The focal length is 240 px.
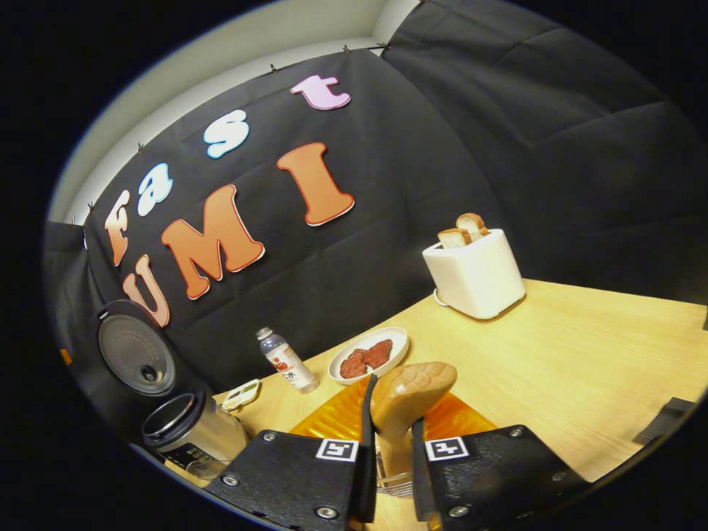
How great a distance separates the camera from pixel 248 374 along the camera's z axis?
2.347ft

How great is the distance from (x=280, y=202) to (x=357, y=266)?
32.8 cm

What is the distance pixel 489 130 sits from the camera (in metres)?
0.550

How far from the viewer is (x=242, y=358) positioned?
27.90 inches

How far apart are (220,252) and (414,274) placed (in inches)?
24.93

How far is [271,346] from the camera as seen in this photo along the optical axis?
458 mm

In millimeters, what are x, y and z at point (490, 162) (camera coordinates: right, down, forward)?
(440, -398, 619)

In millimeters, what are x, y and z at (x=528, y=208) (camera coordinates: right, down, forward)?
(538, -212, 573)

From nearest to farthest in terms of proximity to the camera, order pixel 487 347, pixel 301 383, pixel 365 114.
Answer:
pixel 487 347 → pixel 301 383 → pixel 365 114

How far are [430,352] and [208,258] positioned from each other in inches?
27.95

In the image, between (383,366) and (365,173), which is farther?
(365,173)

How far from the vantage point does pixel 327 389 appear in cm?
44.7

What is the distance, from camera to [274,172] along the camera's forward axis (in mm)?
671

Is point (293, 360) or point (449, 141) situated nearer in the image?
point (293, 360)

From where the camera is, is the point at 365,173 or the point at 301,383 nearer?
the point at 301,383

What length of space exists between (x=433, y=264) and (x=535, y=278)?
496 mm

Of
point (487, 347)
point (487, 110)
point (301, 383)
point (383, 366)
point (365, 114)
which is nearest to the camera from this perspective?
point (487, 347)

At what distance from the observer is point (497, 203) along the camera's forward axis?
704mm

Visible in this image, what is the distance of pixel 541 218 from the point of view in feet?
1.782

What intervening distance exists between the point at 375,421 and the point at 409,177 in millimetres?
762

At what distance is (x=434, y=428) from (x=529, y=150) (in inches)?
30.18

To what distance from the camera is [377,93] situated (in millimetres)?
670

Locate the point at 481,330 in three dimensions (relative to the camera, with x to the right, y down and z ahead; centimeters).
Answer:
(23.6, 13.9, 38.0)
